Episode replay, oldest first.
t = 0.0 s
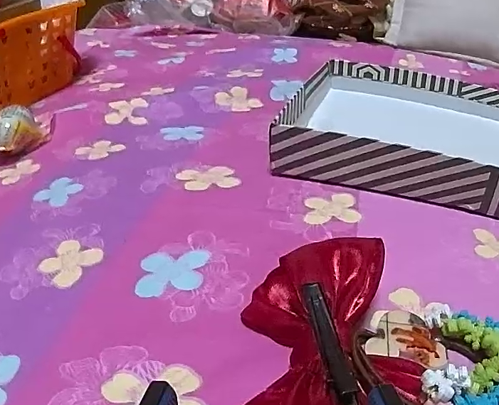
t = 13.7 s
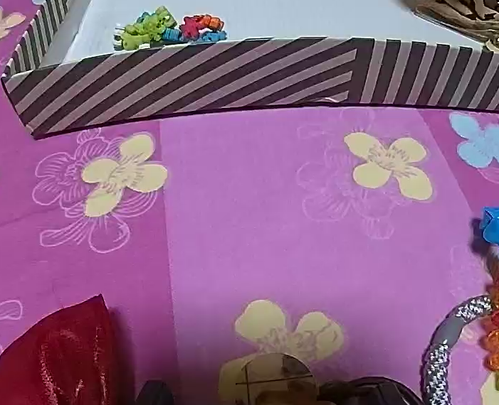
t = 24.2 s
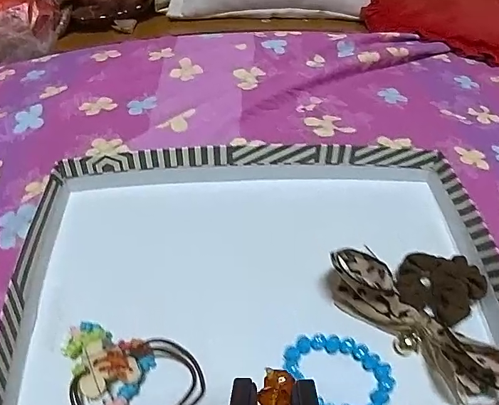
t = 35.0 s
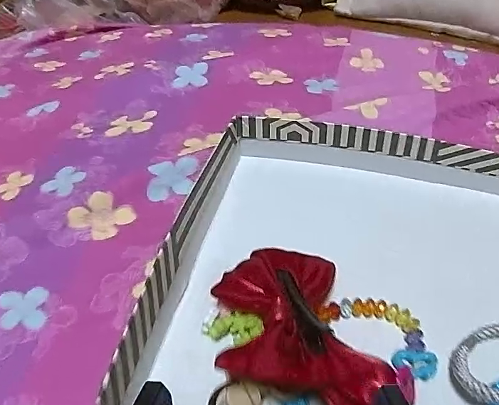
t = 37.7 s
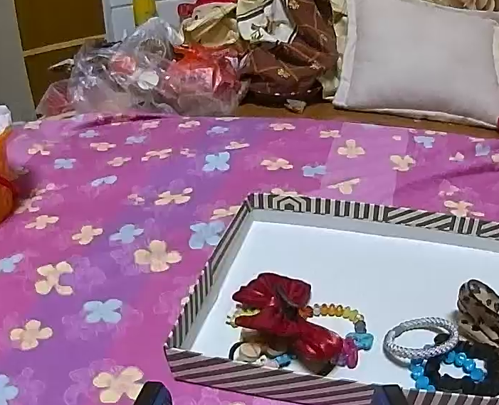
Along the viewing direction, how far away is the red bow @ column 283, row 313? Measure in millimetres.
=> Approximately 310 millimeters.
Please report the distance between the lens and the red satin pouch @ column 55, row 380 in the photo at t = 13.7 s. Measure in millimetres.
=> That's 105 millimeters.
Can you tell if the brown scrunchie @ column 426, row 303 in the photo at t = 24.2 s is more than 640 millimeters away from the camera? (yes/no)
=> no
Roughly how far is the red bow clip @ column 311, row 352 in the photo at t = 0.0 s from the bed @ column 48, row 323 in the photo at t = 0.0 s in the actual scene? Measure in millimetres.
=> I get 126 millimeters.
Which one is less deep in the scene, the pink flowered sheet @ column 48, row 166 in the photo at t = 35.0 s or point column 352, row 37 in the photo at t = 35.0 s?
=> The pink flowered sheet @ column 48, row 166 in the photo at t = 35.0 s is nearer.
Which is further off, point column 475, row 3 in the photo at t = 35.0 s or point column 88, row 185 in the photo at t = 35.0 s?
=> Point column 475, row 3 in the photo at t = 35.0 s is the farther one.
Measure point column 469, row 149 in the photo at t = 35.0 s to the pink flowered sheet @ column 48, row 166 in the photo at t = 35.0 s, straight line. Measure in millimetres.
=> Straight line: 338 millimeters.
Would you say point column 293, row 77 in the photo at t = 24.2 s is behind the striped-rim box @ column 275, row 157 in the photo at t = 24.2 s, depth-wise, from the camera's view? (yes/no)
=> yes
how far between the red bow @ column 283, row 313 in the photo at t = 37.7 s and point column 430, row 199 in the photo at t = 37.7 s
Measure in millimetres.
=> roughly 310 millimeters
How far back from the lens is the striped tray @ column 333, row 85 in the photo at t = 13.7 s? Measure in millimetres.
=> Depth: 182 millimeters.
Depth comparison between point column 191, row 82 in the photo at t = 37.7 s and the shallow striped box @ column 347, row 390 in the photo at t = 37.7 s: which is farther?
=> Point column 191, row 82 in the photo at t = 37.7 s is deeper.
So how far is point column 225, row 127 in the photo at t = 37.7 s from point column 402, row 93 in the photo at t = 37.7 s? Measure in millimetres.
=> approx 416 millimeters
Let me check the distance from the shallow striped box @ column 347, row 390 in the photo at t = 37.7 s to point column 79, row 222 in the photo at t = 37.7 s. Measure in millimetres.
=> The distance is about 399 millimeters.
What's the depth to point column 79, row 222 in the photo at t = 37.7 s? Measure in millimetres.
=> It's about 525 millimeters away.
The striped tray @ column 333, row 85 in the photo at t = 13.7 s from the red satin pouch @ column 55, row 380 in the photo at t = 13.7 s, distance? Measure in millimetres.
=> About 153 millimeters.
